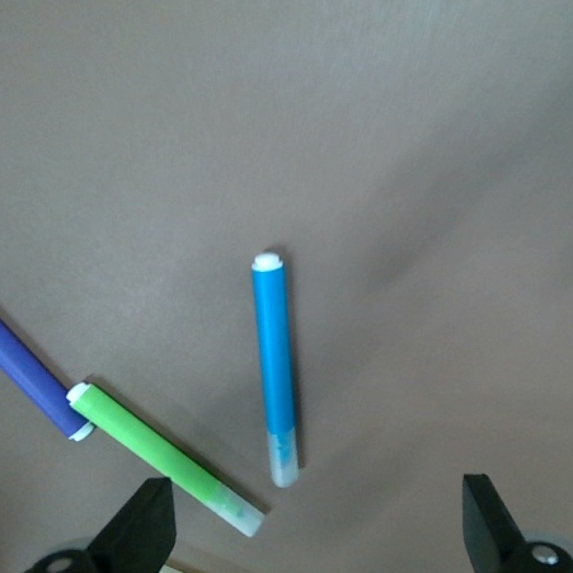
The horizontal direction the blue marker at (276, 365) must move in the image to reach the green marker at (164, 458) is left.
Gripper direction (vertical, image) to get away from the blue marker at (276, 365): down.
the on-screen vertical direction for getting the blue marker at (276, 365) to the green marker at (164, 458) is down
